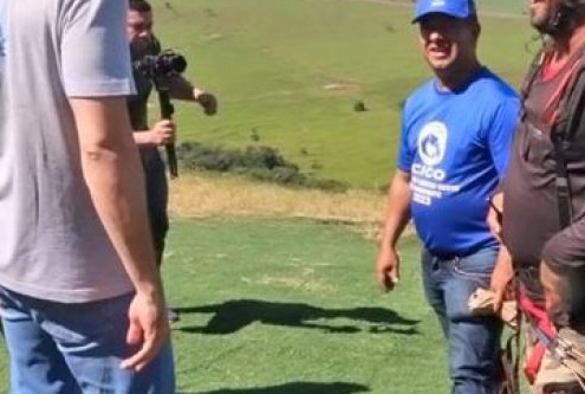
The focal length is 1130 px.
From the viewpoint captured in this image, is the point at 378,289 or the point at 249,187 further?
the point at 249,187

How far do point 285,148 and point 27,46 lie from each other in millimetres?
49473

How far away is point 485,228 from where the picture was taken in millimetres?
4515

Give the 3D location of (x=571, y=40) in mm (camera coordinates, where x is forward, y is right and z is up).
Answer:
(3285, 822, 459)

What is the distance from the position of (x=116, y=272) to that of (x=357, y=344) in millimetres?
4238

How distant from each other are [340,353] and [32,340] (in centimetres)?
377

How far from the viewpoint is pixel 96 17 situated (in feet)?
8.90

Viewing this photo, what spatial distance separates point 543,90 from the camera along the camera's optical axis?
329 cm

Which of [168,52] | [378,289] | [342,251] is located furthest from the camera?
[342,251]

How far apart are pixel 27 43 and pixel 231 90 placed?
6498 centimetres

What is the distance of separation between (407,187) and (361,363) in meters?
2.11

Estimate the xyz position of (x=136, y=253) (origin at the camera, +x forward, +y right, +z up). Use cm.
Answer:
(291, -40, -14)

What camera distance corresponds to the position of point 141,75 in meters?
5.85

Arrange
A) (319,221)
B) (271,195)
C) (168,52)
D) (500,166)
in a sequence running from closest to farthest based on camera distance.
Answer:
(500,166) < (168,52) < (319,221) < (271,195)

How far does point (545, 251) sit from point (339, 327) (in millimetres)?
4646

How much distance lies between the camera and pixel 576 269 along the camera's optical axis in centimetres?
316

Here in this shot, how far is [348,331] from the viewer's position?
757 centimetres

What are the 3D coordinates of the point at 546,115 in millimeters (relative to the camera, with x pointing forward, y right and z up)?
(3225, 733, 235)

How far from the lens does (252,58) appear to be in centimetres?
7760

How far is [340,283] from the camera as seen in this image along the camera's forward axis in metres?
9.32

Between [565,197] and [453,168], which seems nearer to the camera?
[565,197]

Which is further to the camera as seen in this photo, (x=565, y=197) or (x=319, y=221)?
(x=319, y=221)

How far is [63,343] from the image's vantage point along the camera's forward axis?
10.5ft
